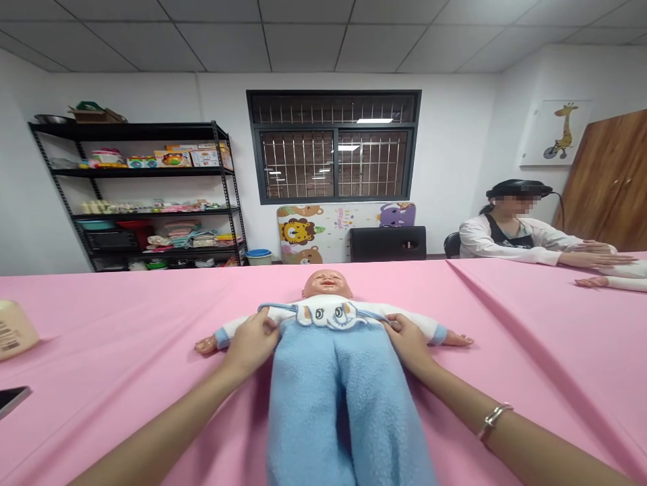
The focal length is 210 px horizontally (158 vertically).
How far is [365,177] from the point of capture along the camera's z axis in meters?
2.62

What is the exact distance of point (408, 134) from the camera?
7.539 ft

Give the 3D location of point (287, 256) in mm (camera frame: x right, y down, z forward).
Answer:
(-412, 207, 2442)

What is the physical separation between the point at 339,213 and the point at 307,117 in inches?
52.09

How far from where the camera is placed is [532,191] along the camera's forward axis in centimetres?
109.7

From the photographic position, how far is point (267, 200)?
7.510ft

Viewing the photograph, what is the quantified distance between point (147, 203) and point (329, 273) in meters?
2.62

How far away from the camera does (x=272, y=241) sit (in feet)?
7.82

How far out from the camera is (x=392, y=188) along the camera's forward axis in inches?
103.18

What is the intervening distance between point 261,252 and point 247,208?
0.67 metres

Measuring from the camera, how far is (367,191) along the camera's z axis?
2.67 meters

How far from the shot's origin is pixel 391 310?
435 millimetres

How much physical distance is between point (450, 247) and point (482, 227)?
0.24 metres

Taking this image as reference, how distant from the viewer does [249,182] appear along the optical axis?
2363mm

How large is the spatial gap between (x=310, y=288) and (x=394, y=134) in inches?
105.54

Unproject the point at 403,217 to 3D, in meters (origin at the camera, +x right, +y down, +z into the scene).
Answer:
(0.938, -0.398, 2.577)

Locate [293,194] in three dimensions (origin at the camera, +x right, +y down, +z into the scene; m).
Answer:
(-0.347, -0.734, 2.422)
